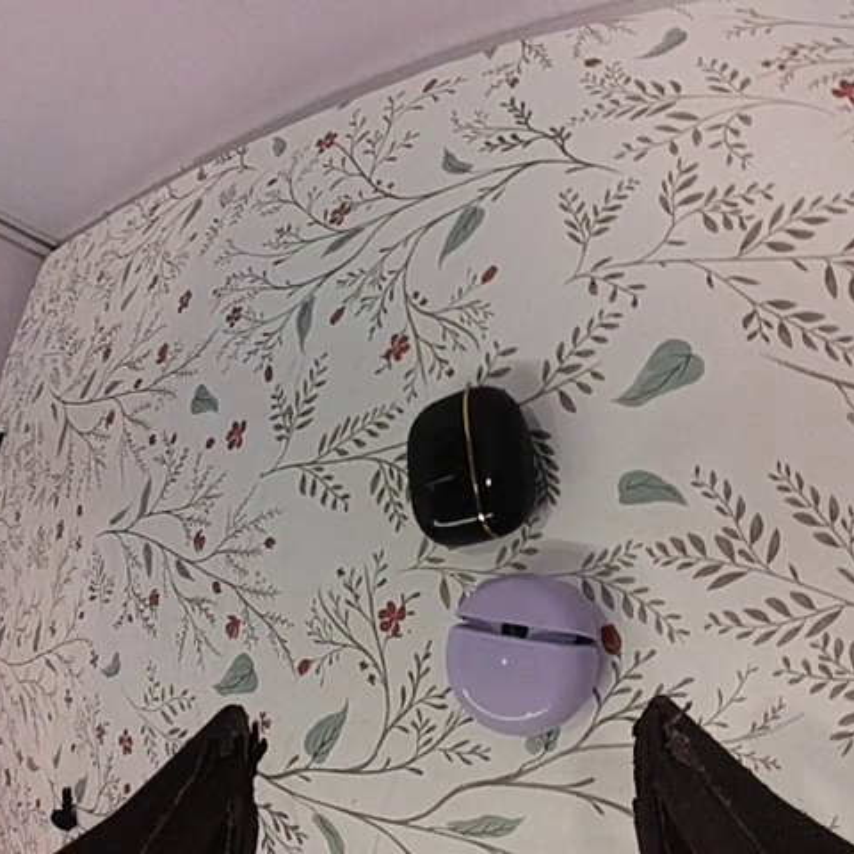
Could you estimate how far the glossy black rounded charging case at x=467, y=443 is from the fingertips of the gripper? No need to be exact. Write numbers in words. Four inches.
